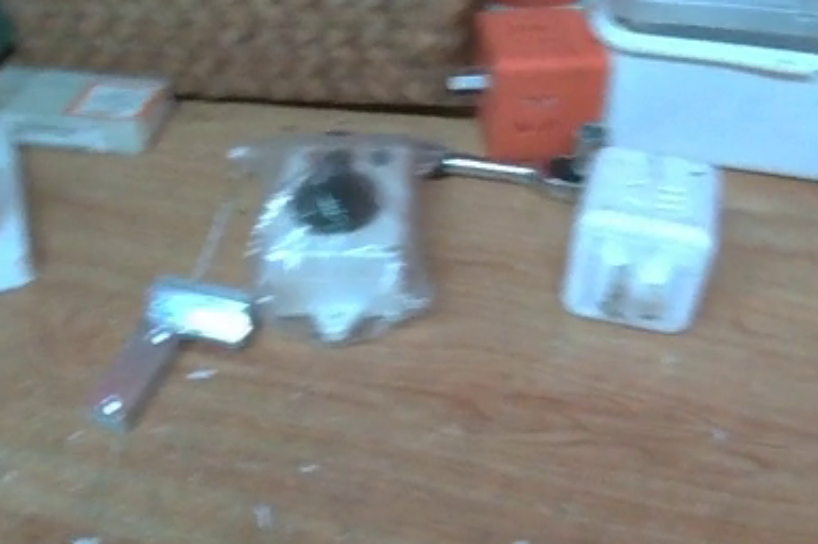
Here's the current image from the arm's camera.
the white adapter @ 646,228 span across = 0.057 m
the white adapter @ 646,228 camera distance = 0.331 m
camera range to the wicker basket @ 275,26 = 0.434 m
